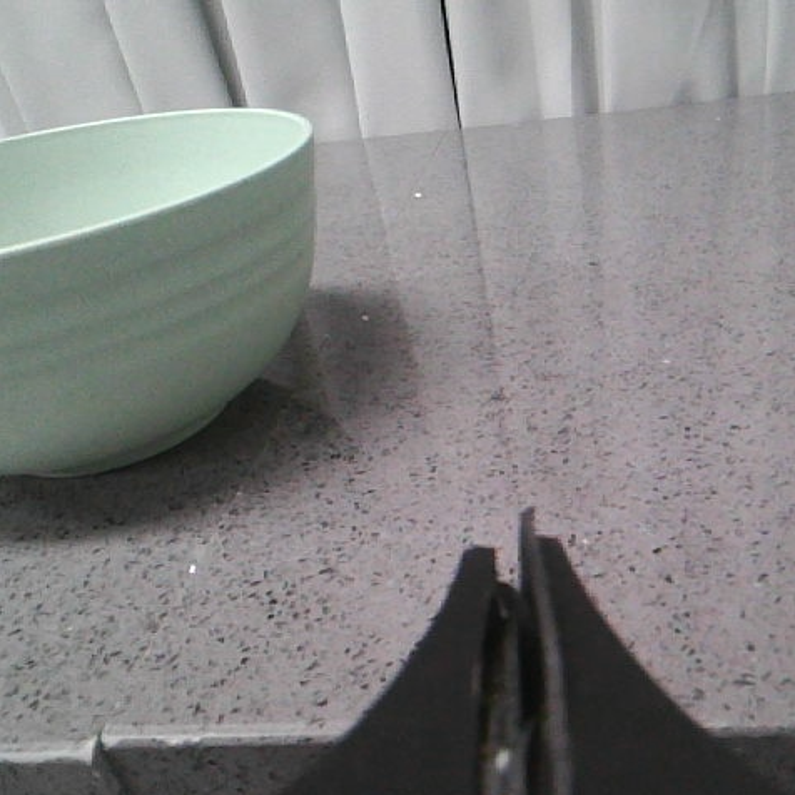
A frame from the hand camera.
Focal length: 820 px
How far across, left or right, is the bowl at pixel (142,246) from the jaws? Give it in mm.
100mm to the left
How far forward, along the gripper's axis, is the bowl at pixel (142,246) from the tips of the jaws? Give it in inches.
4.8in
